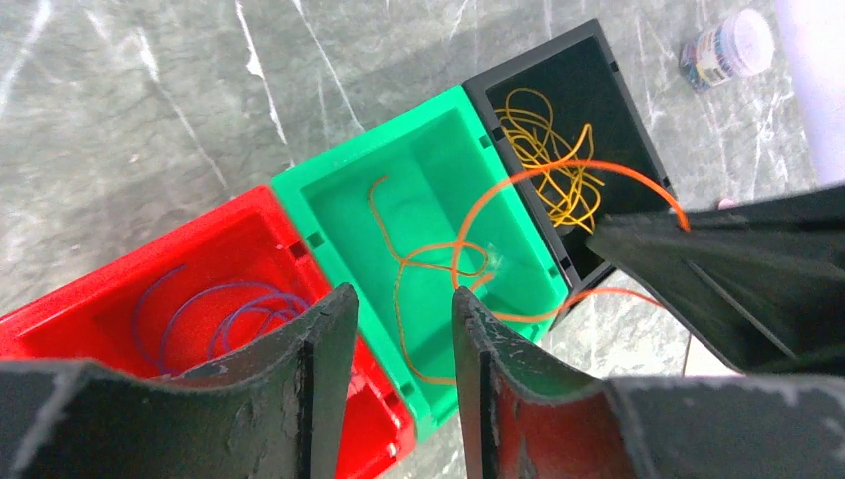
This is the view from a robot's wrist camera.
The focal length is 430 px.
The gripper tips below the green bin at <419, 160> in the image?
yes
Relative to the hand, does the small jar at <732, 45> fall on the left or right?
right
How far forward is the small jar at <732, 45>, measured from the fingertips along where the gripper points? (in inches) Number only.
12.2
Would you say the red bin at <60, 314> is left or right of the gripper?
left
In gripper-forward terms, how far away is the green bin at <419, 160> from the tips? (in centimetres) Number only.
15.9
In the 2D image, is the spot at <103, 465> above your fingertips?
no
